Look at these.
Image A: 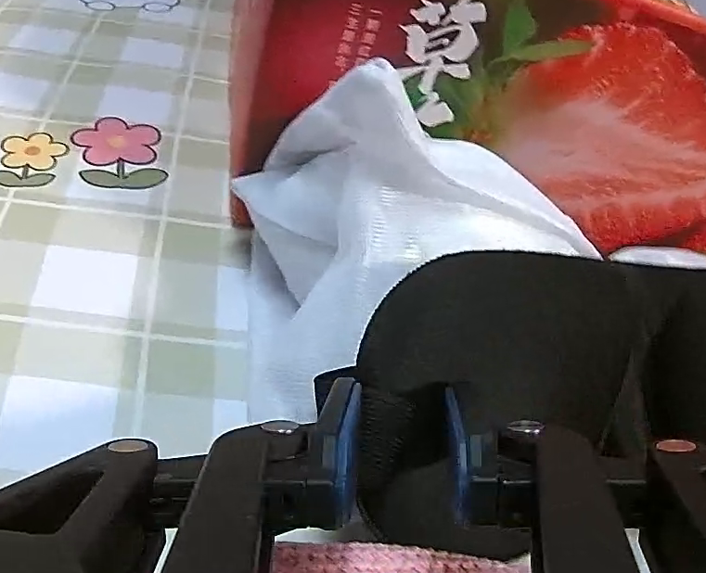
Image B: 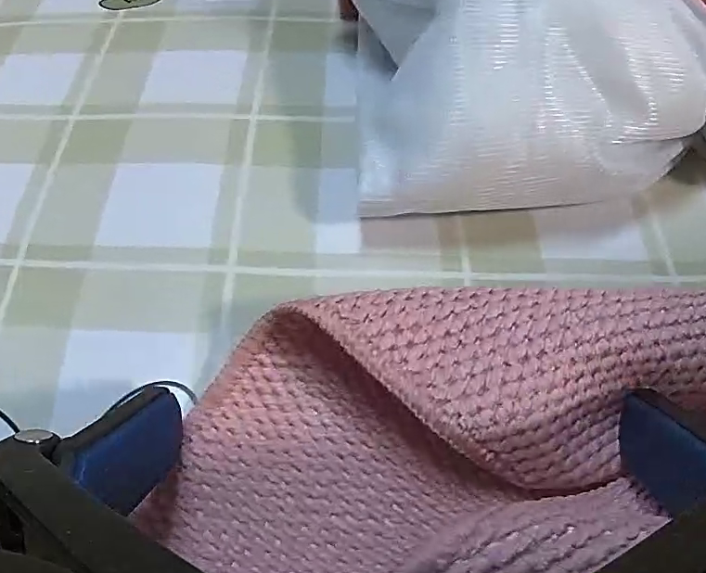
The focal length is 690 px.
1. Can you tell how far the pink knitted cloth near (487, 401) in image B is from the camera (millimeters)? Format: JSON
{"value_mm": 134}
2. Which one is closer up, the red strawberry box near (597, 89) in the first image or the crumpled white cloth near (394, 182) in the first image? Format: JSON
{"value": "crumpled white cloth"}
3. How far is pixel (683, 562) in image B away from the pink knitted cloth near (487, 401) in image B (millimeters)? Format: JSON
{"value_mm": 70}
